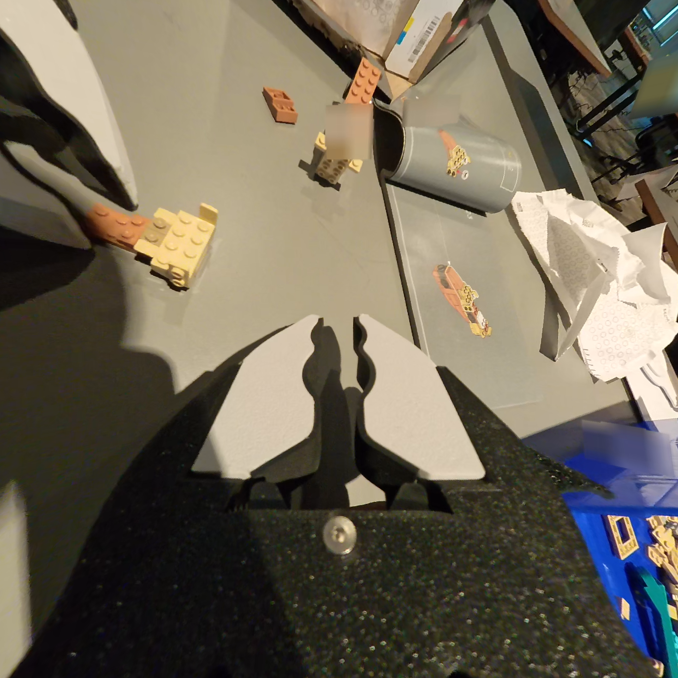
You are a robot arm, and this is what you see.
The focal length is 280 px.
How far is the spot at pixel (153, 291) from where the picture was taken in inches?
5.2 inches.
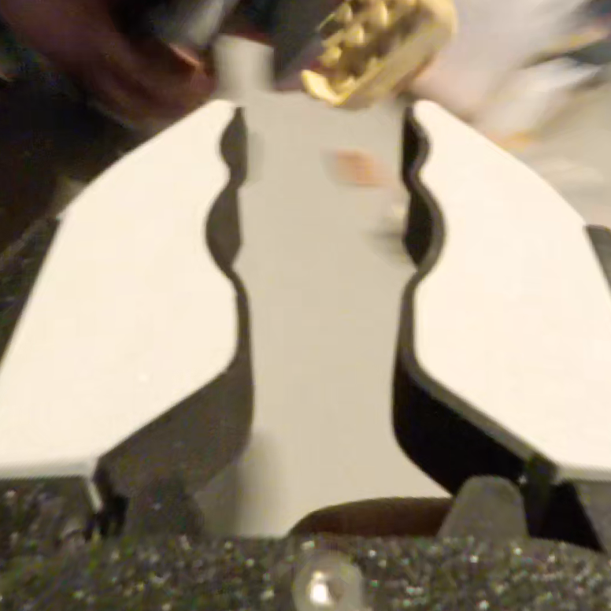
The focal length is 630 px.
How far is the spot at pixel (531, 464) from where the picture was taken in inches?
2.7 inches.
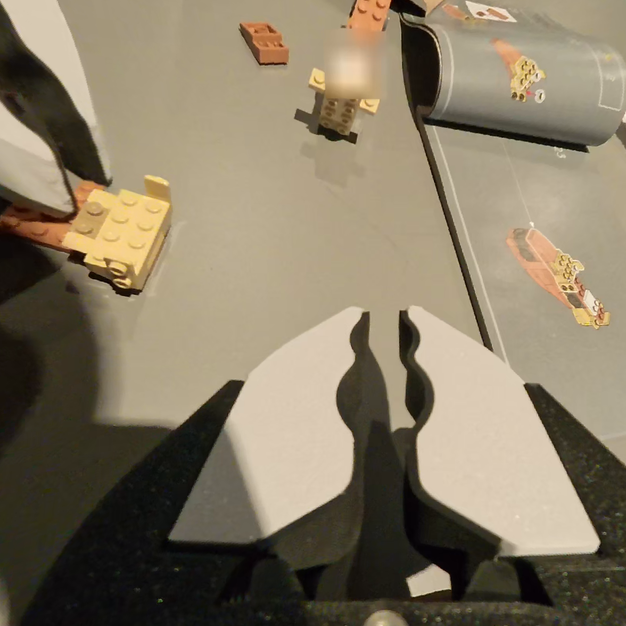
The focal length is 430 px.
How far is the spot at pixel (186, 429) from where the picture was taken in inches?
3.4 inches.
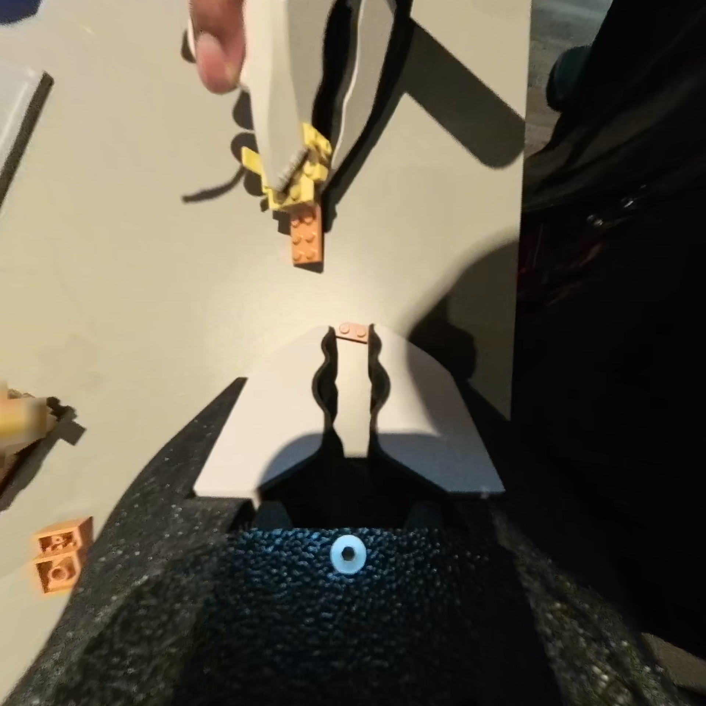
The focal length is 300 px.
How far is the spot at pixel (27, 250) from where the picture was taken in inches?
5.6 inches.
